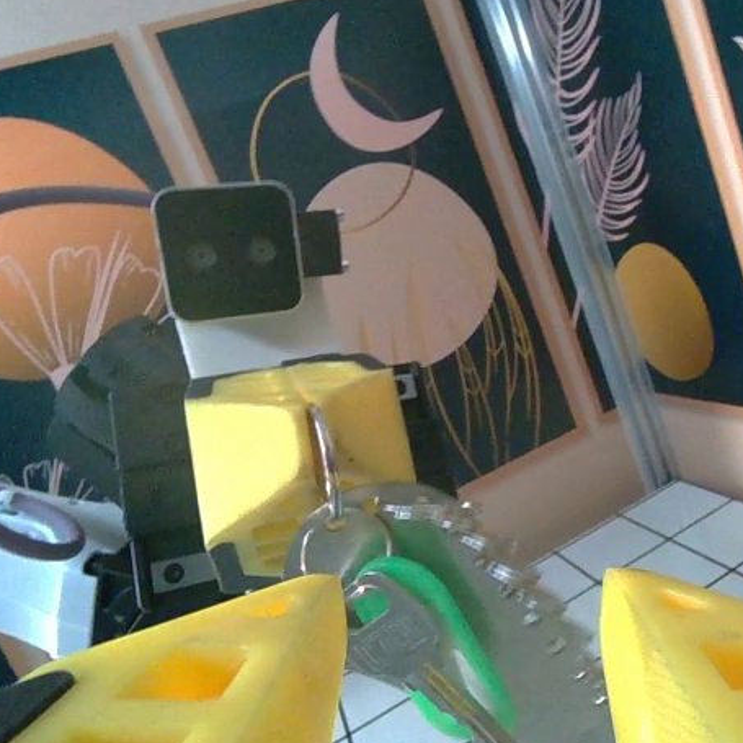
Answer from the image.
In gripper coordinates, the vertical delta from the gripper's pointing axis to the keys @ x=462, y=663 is 1.3 inches down.
